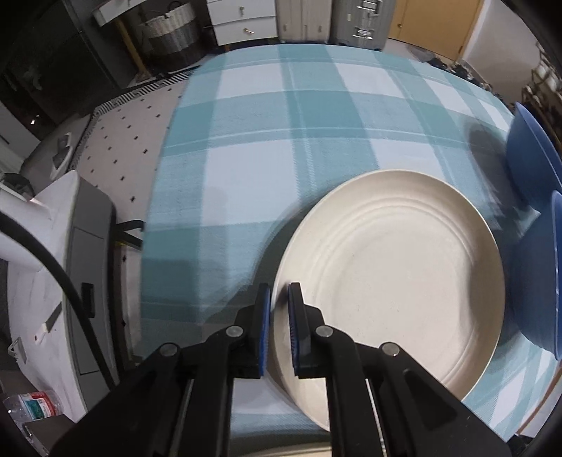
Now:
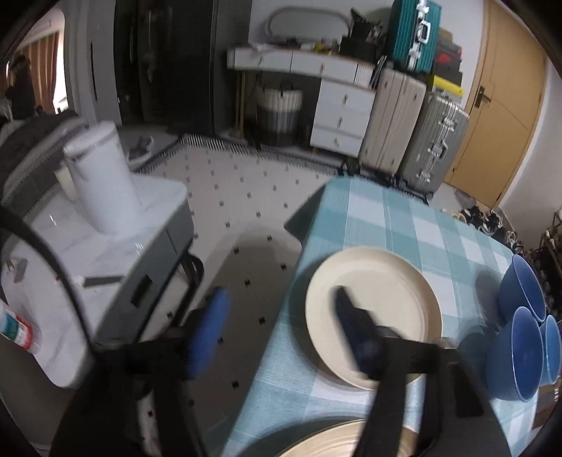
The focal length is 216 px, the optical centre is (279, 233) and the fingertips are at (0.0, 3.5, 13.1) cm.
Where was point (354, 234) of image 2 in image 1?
[228, 122]
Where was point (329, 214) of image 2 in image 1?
[188, 112]
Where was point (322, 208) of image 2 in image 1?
[180, 108]
